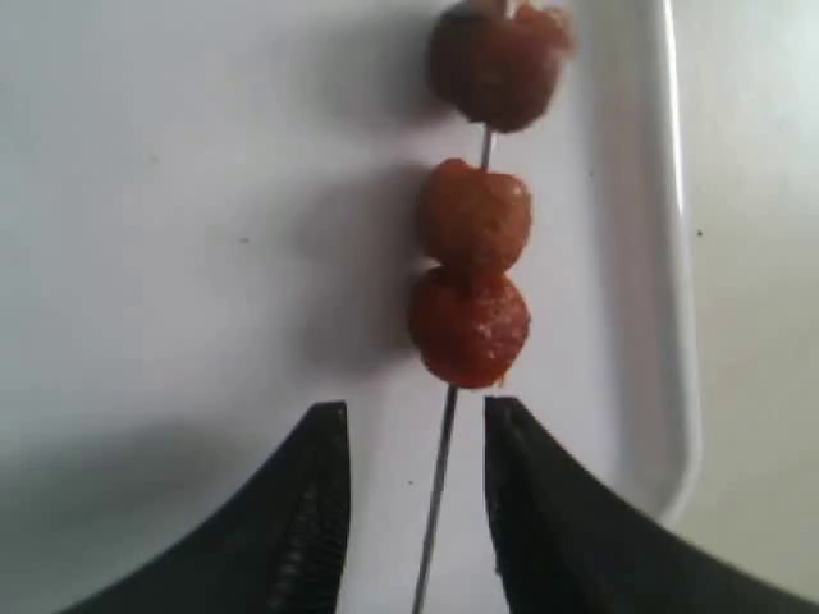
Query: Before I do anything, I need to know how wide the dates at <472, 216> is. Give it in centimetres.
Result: about 2.3cm
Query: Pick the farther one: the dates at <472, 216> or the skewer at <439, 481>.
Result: the skewer
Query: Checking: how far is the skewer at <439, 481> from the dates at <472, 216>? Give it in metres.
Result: about 0.071m
